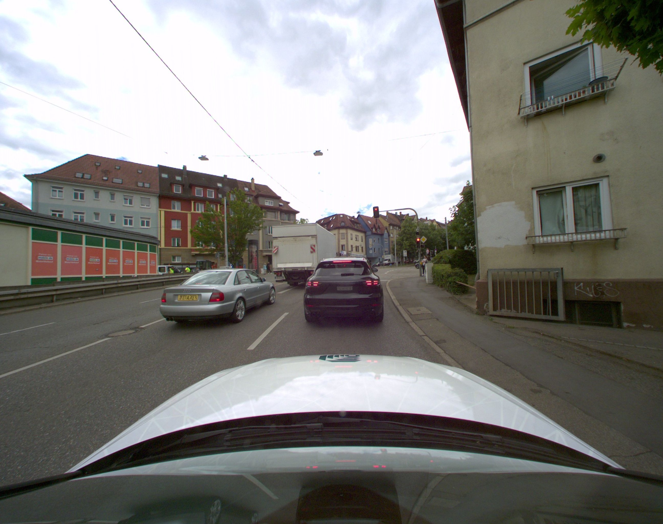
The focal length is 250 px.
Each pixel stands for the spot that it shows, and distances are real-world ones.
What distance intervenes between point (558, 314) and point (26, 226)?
1918cm

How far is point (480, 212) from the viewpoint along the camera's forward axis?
20.8 feet

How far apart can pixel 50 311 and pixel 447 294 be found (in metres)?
14.3

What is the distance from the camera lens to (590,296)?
201 inches

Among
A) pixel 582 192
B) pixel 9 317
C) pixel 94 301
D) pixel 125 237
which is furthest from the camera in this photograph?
pixel 125 237

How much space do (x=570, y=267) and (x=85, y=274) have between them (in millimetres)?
20109

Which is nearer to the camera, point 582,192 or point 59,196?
point 582,192

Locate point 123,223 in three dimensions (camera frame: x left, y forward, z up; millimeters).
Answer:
(34438, 40119, 5959)

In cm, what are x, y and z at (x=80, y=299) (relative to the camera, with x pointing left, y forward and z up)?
(1147, 1112, -171)

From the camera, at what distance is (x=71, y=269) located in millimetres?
12614

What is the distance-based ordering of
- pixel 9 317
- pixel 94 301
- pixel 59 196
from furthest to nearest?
pixel 59 196 > pixel 94 301 > pixel 9 317

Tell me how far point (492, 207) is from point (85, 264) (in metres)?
18.8

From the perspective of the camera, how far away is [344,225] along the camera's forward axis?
69547mm

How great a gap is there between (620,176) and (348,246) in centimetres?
6456

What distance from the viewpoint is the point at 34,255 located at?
11033mm

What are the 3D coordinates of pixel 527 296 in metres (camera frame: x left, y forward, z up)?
(-4.39, 5.71, -0.83)

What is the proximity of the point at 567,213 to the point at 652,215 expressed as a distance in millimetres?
1193

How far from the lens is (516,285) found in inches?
229

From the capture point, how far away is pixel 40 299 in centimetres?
967

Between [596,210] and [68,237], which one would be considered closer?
[596,210]

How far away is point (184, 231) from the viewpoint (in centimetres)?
4507

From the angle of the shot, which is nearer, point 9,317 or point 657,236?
point 657,236

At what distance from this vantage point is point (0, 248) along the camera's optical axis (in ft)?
32.6
